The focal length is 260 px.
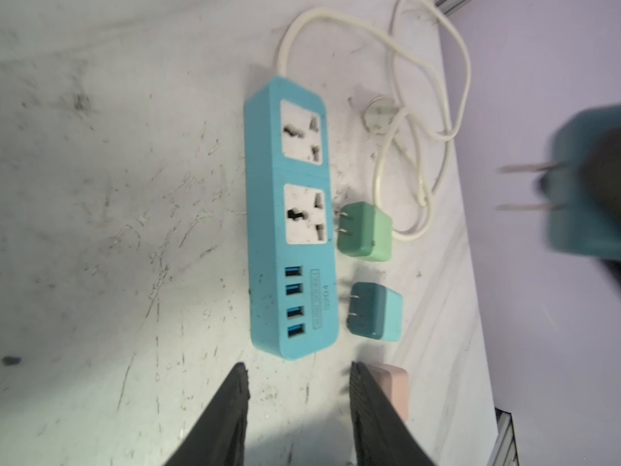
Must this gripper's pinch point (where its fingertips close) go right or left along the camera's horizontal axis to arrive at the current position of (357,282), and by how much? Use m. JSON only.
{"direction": "right", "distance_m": 0.046}

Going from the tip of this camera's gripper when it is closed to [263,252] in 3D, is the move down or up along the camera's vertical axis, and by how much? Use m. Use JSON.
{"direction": "up", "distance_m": 0.039}

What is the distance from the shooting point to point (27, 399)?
9.9cm

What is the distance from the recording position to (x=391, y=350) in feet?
0.882

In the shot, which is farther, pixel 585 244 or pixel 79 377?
pixel 79 377

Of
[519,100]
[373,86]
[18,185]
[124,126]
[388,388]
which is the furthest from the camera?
[519,100]

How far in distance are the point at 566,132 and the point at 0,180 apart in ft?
0.660

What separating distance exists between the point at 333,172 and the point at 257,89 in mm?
89

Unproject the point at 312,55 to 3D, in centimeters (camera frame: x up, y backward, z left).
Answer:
(14.6, -22.7, -0.2)

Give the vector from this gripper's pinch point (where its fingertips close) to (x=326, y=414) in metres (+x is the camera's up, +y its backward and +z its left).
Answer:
(-0.080, -0.107, -0.015)

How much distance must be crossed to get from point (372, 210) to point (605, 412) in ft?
1.766

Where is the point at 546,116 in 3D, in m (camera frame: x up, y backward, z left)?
(0.173, -0.421, -0.373)

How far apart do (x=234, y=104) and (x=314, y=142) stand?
0.058 metres

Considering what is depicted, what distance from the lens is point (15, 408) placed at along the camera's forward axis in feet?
0.317

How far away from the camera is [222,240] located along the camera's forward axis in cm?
15.7

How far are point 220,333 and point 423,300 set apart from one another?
0.848ft

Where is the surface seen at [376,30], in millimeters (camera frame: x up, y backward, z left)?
(212, -291, -73)

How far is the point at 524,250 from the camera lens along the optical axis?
18.11 inches

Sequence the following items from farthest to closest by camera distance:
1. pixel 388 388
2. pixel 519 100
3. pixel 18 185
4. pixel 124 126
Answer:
pixel 519 100 > pixel 388 388 > pixel 124 126 > pixel 18 185

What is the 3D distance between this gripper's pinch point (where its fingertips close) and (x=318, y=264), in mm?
79

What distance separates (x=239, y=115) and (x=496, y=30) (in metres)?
0.522

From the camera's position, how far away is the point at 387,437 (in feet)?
0.211

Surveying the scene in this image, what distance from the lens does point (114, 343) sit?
118mm

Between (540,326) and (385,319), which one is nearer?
(385,319)

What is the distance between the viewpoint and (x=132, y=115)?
13.0 centimetres

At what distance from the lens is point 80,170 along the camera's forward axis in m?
0.115

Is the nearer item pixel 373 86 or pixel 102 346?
pixel 102 346
